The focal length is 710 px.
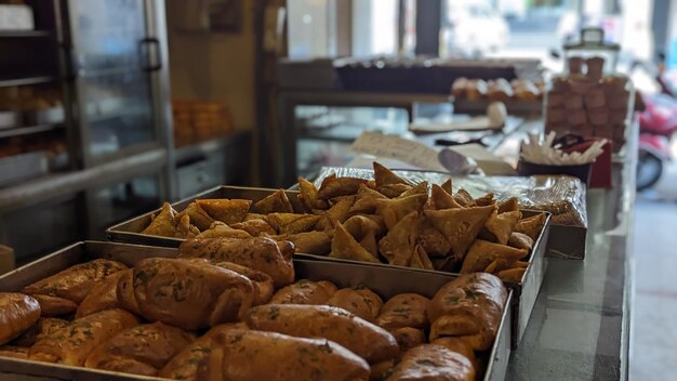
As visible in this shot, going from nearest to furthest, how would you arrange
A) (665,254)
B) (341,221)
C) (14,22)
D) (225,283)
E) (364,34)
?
(225,283) → (341,221) → (14,22) → (665,254) → (364,34)

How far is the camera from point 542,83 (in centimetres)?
377

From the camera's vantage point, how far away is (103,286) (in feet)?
3.28

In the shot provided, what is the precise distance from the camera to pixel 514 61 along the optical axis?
170 inches

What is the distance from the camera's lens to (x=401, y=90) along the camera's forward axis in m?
4.18

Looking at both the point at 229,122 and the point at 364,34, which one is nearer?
the point at 229,122

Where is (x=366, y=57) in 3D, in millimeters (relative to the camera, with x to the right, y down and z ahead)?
(186, -892, 4785)

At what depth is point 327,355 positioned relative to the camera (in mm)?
732

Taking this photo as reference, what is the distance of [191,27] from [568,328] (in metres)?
4.29

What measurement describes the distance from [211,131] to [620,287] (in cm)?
373

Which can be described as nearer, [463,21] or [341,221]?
[341,221]

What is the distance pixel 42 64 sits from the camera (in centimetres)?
331

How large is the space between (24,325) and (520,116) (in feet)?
9.92

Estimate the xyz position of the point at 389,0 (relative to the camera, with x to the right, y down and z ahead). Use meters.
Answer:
(0.49, -1.80, 6.73)

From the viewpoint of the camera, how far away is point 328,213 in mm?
1200

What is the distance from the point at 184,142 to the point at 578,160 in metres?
3.11

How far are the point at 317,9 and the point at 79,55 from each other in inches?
105

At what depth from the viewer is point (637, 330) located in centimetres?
347

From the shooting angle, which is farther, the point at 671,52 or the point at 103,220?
the point at 671,52

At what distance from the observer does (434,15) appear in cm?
536

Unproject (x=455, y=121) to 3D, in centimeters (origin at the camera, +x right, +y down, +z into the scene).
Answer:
(54, -32, 328)

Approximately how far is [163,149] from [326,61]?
113 centimetres

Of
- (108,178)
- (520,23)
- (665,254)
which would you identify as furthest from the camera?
(520,23)
